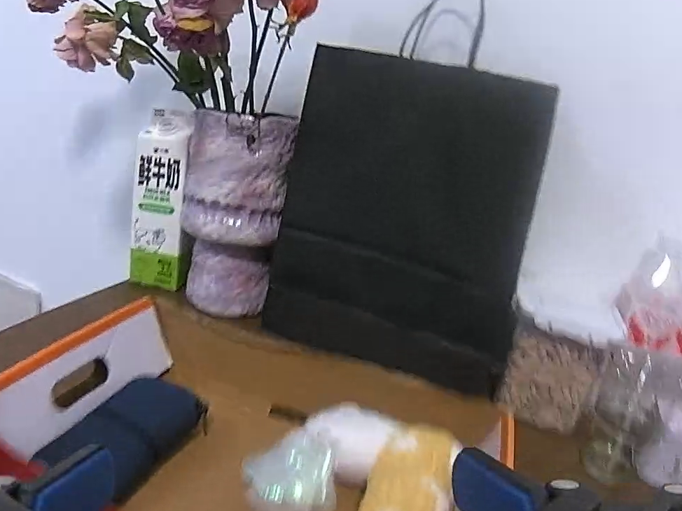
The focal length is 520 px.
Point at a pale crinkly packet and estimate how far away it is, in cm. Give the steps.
Pixel: (291, 481)
Opposite edges: (247, 499), (333, 463)
Size in pixels = sqrt((333 - 247)^2 + (499 - 463)^2) = 93 px
Physical size: about 5.9 cm
Depth = focal length * physical size / size in pixels = 520 * 5.9 / 93 = 33.0 cm
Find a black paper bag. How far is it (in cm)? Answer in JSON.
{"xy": [410, 214], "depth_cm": 48.6}
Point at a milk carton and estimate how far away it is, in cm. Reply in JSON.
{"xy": [159, 207], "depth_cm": 64.0}
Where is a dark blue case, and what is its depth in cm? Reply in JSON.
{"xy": [134, 425], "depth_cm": 36.0}
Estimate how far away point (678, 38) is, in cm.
37.0
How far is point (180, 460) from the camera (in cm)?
38.1
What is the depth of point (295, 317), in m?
0.57
